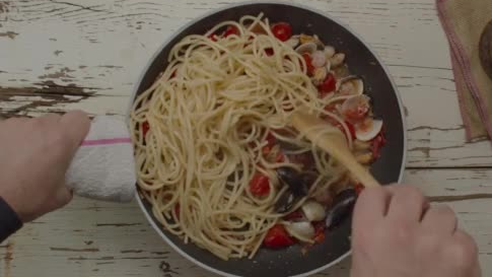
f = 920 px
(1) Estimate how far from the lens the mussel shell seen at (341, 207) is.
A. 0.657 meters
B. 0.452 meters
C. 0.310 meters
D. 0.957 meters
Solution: D
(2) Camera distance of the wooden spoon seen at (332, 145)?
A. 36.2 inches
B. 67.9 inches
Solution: A
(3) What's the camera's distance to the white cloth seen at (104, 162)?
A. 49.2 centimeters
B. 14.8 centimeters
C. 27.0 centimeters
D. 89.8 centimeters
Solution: D
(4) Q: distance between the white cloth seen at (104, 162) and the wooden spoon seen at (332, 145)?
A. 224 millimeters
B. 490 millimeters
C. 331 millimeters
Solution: A
